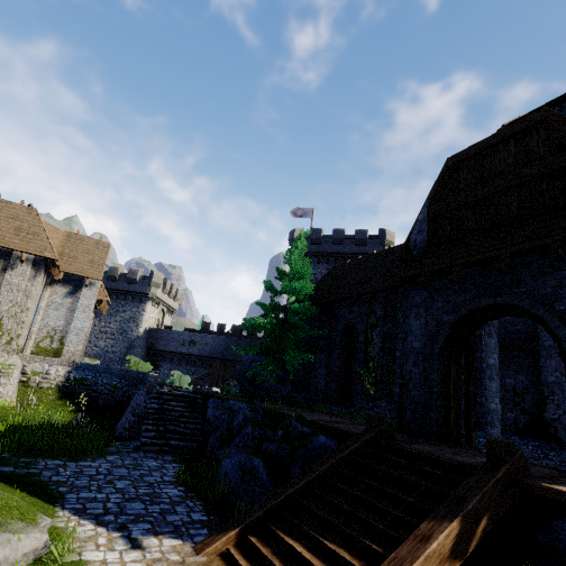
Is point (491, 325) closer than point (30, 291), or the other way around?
point (491, 325)

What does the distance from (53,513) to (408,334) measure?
1027 cm

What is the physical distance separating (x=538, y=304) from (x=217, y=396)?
42.8ft

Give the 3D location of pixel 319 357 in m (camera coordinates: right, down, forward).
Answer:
(2.05, 4.25, 20.53)

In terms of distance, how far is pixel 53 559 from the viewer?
17.9ft

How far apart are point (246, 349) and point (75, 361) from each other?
1073 centimetres

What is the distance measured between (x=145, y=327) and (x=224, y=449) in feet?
117

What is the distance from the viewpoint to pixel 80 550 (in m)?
5.81

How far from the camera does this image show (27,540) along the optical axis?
5.41 meters

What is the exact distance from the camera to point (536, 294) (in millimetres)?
8884

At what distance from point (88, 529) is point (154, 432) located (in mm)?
7310

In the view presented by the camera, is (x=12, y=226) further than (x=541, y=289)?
Yes

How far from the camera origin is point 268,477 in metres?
8.24

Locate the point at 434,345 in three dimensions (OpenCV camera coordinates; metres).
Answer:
(4.55, 1.89, 11.00)

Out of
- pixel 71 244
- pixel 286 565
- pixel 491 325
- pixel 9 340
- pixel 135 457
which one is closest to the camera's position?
pixel 286 565

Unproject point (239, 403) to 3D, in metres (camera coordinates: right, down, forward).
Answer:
(-1.48, 4.09, 12.20)

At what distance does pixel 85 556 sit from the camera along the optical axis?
5684mm

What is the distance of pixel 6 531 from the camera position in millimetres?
5280

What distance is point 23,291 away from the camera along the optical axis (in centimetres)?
1919

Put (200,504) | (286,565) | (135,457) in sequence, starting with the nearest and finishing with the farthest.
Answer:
(286,565), (200,504), (135,457)

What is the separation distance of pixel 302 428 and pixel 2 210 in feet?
69.9

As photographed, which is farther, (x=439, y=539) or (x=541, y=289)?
(x=541, y=289)

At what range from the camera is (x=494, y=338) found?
13109 mm
